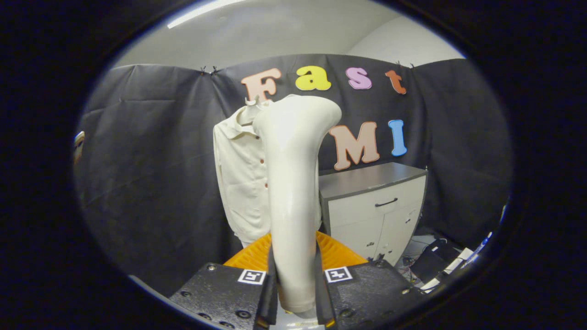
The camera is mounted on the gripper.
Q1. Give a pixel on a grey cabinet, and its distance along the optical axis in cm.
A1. column 376, row 201, 53.8 cm

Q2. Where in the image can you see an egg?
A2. I can't find the egg in this picture.

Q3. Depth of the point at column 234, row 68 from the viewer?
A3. Approximately 77.5 cm.

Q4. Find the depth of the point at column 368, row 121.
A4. Approximately 88.6 cm.

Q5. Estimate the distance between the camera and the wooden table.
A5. I can't answer that: there isn't a wooden table in the photo.

